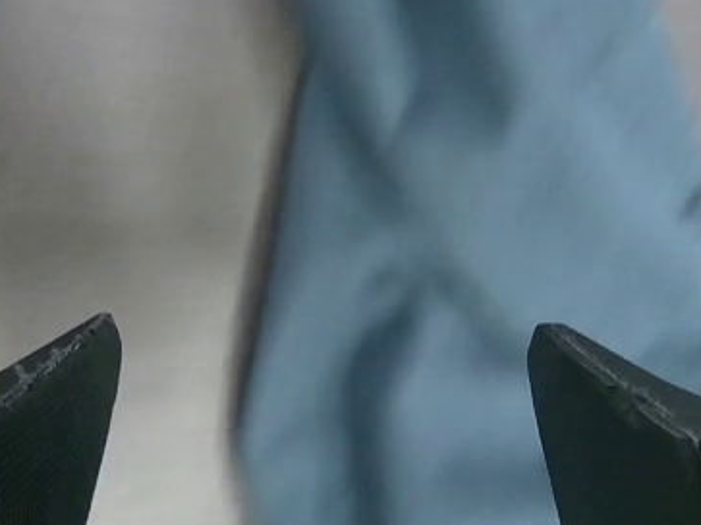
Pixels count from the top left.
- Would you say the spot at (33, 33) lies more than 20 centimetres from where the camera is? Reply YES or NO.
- NO
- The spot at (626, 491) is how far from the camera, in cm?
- About 10.4 centimetres
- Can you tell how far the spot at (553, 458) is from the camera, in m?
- About 0.138 metres
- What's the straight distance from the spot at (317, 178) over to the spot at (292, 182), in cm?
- About 0.8 centimetres
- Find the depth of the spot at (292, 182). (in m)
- About 0.207 metres
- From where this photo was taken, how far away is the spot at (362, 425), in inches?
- About 9.0 inches
